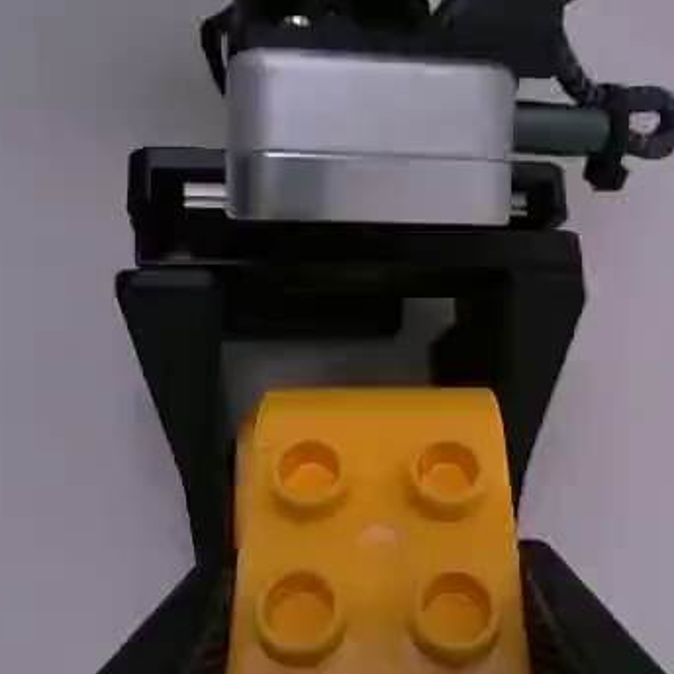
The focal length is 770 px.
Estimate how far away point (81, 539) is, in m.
0.190
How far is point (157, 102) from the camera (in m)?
0.290
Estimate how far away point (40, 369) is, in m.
0.217
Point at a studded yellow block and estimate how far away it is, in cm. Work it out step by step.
Pixel: (379, 659)
Edges: (236, 577), (520, 577)
Apparent size = 520 − 236 = 284 px
Physical size ≈ 3.1 cm
Depth = focal length × physical size / apparent size = 770 × 3.1 / 284 = 8.4 cm
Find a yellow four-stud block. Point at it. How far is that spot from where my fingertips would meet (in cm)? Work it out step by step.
Where the fingertips would meet: at (386, 588), depth ≈ 9.5 cm
Yellow four-stud block: at (379, 545), depth ≈ 8.6 cm
Ahead = object depth − fingertip depth = 8.6 − 9.5 = -0.9 cm
Right of the fingertips ≈ -0.1 cm
Down from the fingertips ≈ -0.8 cm
Straight-line distance = √(ahead² + right² + down²) = √((-0.9)² + (-0.1)² + (-0.8)²) = 1.2 cm
